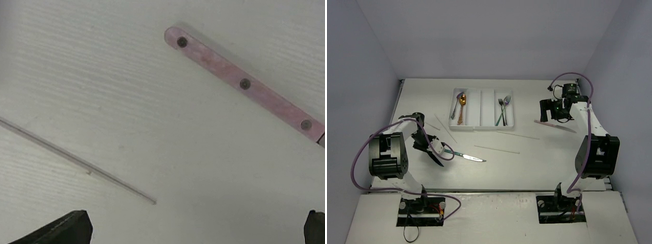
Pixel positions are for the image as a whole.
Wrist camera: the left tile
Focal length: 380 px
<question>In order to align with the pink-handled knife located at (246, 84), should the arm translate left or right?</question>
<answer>Pretty sure it's right.</answer>
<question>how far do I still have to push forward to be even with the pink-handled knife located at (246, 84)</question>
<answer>Roughly 111 mm.</answer>
